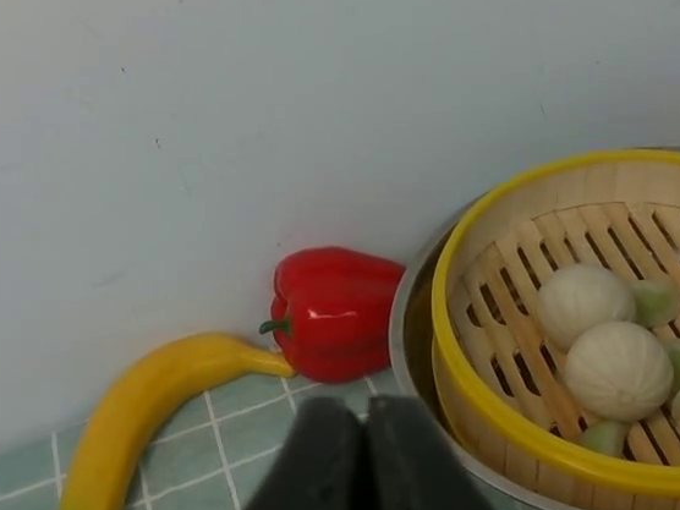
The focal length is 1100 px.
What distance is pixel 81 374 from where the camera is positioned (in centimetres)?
66.8

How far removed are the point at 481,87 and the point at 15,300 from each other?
11.60 inches

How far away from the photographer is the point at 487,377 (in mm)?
561

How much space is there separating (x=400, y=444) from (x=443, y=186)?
0.586 m

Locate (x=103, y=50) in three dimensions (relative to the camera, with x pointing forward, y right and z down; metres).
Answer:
(0.554, -0.119, -0.103)

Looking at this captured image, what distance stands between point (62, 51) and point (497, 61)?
25.0cm

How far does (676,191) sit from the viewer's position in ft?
2.031

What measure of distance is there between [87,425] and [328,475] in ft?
1.987

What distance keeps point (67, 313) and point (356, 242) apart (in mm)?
178

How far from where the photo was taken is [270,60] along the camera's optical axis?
591 mm

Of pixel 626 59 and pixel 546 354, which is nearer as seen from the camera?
pixel 546 354

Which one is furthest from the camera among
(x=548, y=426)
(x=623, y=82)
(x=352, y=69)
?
(x=623, y=82)

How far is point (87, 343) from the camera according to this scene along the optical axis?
0.656 metres

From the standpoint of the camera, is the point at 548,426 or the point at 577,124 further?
the point at 577,124

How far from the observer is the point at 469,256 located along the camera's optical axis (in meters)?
0.610

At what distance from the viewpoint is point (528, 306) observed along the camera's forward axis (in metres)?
0.592

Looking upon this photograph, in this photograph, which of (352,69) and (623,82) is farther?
(623,82)

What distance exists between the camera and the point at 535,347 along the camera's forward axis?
0.570m

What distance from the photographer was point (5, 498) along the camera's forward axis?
0.641 meters

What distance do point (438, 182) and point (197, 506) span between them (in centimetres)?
23.9

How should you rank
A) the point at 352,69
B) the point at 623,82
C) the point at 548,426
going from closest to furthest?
the point at 548,426 → the point at 352,69 → the point at 623,82

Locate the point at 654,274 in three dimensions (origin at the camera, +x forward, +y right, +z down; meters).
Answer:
(0.600, 0.171, 0.010)

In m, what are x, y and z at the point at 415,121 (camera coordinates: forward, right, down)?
(0.646, 0.044, -0.079)
